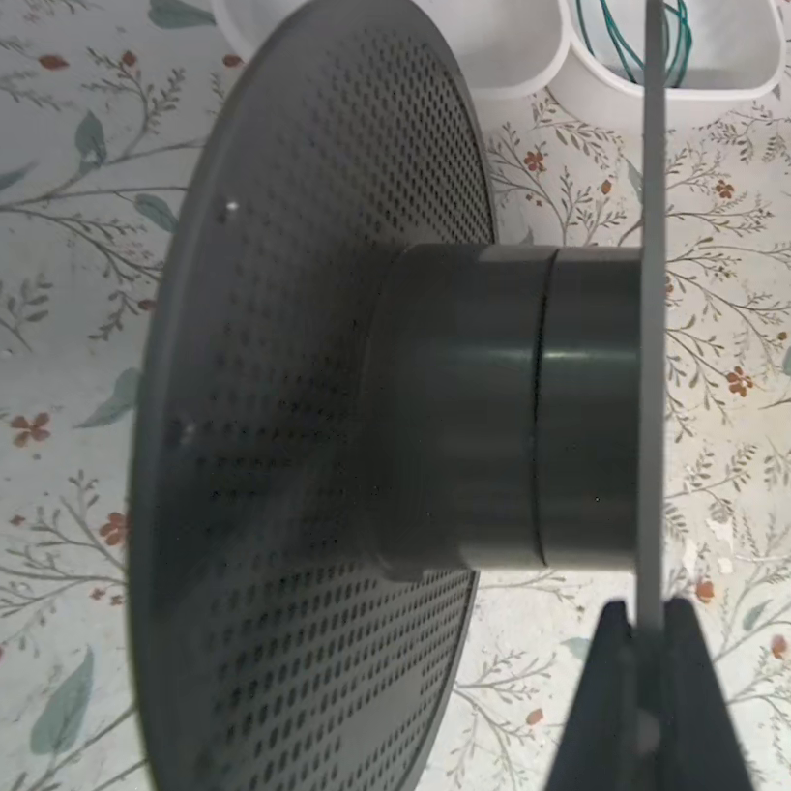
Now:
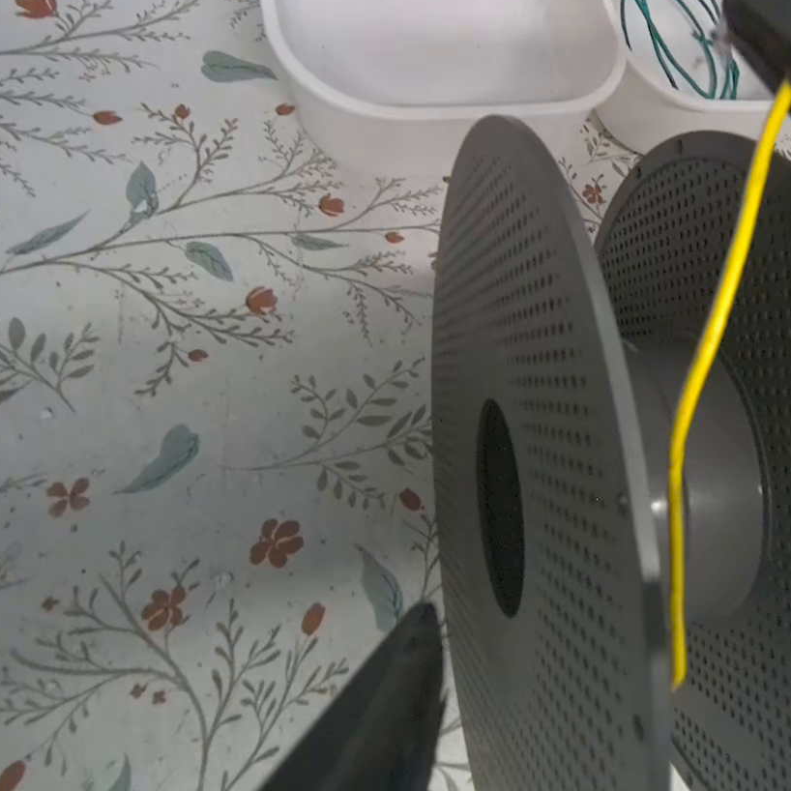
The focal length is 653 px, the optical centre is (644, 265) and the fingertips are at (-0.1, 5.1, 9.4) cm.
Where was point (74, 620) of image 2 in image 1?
[40, 534]
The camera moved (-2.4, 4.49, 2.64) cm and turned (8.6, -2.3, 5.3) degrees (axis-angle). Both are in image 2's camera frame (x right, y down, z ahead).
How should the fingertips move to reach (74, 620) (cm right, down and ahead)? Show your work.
In image 1: (40, 534)
Lens distortion: small
With the camera's turn undone = (40, 534) rotated by (-8.6, 2.3, -5.3) degrees = (73, 703)
Shift in y = 703 - 620 = 83 px
Pixels from centre = 703 - 265 = 438 px
Depth = (focal length · move down - pixels from centre · move ahead) / shift = (653 · 4.49 - 438 · 2.64) / 83 = (2931.97 - 1156.32) / 83 = 1775.65 / 83 = 21.4 cm
Right of the camera ≈ -18.7 cm
Down from the camera ≈ 10.9 cm
Offset = (right, down, depth) - fingertips = (-18.7, 10.9, 21.4) - (-0.1, 5.1, 9.4) = (-18.6, 5.8, 12.0) cm
Would the fingertips close on that exact spot? no
